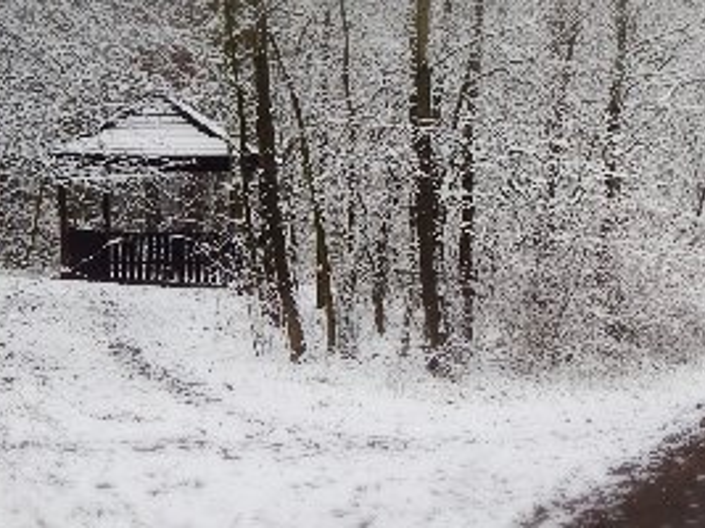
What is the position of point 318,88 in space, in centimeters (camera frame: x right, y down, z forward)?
(-54, -279, 1916)

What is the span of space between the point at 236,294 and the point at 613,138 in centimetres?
754

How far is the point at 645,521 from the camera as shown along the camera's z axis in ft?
28.7

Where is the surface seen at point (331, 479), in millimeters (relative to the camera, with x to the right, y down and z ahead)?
(-175, 1828, 10221)

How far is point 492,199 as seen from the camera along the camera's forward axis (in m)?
17.3

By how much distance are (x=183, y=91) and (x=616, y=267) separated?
16.6m

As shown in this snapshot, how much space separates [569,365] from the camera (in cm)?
1687

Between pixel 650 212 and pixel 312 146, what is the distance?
5459 millimetres

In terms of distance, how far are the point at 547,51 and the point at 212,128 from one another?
949cm

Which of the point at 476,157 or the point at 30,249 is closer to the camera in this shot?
the point at 476,157

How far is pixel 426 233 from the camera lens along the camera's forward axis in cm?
1637

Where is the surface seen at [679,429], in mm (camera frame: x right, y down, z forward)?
(3757, 1898, 13476)

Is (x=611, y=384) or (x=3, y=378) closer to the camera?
(x=3, y=378)

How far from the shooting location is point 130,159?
2618 centimetres

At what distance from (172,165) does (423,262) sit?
35.6ft

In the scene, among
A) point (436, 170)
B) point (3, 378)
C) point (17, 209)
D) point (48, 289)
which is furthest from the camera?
point (17, 209)

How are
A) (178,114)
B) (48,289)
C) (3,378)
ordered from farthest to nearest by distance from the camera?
(178,114) → (48,289) → (3,378)

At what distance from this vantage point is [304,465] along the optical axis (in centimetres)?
1069

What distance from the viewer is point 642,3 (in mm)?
20044

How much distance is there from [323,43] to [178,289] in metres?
7.68

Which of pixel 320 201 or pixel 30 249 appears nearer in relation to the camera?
pixel 320 201

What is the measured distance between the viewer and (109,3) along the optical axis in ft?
73.5

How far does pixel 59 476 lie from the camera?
957 cm
